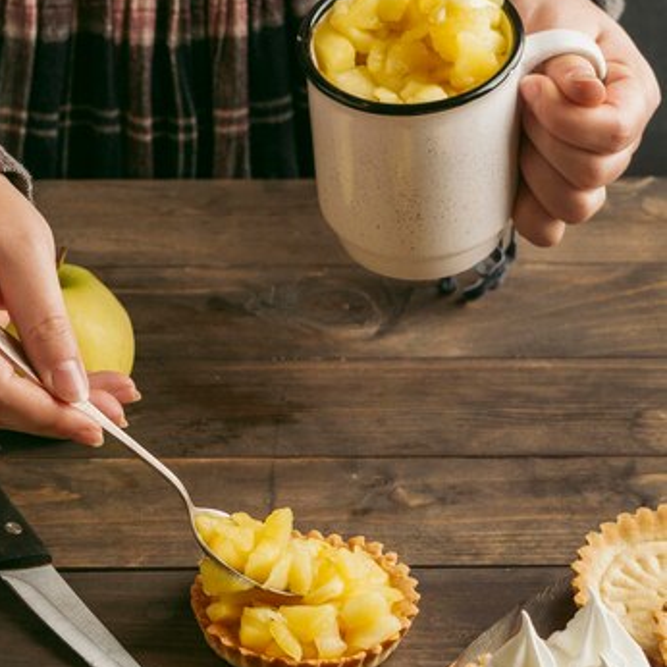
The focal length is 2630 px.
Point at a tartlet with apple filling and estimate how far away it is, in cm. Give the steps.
Location: (317, 606)
Edge pixels: (195, 579), (411, 623)
Apparent size = √((411 - 195)² + (623 - 579)²) = 220 px
Actual size ≈ 8.4 cm
Depth = focal length · actual size / apparent size = 2630 · 8.4 / 220 = 100.4 cm
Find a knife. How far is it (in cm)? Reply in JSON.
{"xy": [0, 536], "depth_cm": 104.8}
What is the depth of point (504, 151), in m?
1.043
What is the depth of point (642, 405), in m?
1.118
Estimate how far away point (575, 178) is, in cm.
105.7
